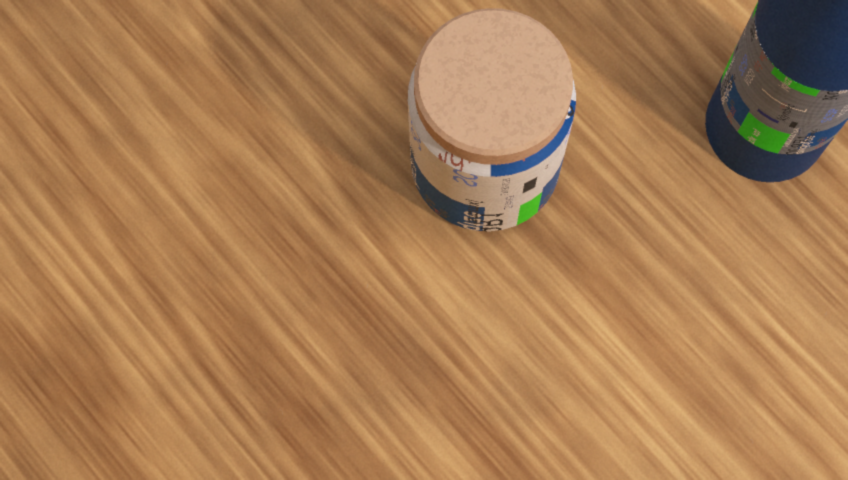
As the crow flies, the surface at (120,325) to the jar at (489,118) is 21.1 centimeters.
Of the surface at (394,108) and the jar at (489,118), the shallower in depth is the jar at (489,118).
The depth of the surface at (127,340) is 67.4 centimeters.
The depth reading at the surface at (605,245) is 68.5 centimeters.
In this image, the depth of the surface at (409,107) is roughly 61.4 centimeters.
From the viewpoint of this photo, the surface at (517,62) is 59.9 centimeters away.
